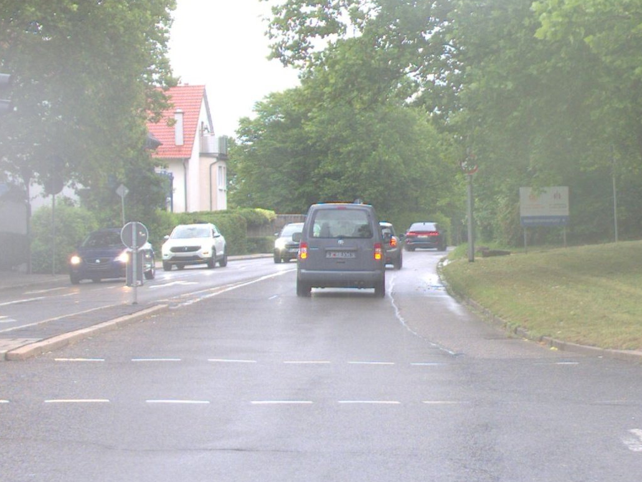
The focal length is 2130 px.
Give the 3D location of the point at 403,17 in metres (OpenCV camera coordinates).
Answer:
(1.79, -4.80, 46.24)

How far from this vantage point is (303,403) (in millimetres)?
17106

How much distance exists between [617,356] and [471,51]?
22.9 metres

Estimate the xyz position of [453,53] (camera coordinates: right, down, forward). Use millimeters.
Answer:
(2694, -3774, 43232)

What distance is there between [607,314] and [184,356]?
8.38 meters

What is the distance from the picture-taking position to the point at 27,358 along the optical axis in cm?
2175

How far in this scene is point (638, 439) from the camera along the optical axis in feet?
47.6

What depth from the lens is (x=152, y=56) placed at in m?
54.8

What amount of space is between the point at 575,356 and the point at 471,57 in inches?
811

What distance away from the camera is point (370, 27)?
4780cm

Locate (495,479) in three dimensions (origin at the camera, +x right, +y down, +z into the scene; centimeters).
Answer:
(102, 139, 1246)

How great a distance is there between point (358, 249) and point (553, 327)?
44.9 ft

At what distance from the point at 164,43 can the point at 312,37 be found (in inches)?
320

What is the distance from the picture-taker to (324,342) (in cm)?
2525

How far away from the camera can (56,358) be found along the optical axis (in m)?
21.9

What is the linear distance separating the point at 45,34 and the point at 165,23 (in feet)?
12.1

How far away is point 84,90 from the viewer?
5619cm

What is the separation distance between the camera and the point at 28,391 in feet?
57.9
